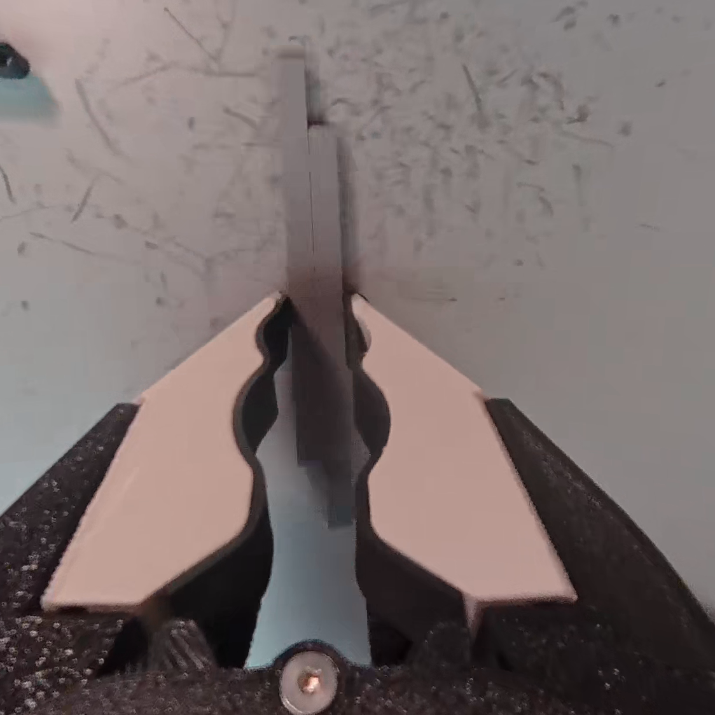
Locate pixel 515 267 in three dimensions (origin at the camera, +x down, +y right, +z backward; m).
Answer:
(-0.027, 0.047, -0.158)

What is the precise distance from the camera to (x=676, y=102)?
157 mm

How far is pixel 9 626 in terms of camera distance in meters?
0.058

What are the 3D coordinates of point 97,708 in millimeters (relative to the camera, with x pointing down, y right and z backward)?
(34, -25, -48)

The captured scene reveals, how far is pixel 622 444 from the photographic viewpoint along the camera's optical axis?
16.2cm

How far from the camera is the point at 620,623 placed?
0.207 feet

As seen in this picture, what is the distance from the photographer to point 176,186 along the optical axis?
0.492ft

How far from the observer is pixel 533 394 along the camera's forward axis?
160 millimetres

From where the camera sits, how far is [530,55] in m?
0.154

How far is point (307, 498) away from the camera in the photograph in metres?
0.158

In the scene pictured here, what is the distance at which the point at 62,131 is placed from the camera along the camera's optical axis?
0.482 ft
